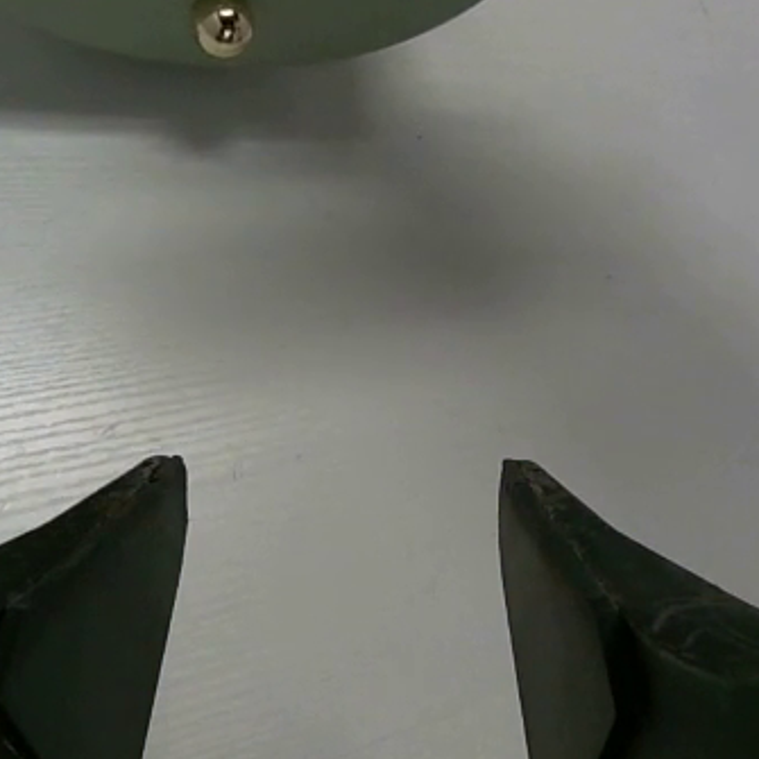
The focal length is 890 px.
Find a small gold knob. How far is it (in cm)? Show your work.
Pixel: (223, 19)
Edges: (195, 27), (252, 27)
Span in the image = 252 - 195 = 57 px
Actual span ≈ 2.0 cm
Depth = focal length × actual span / span in the image = 890 × 2.0 / 57 = 31.2 cm
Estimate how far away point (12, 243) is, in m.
0.321
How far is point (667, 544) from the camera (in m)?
0.417
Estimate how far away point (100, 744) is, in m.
0.103
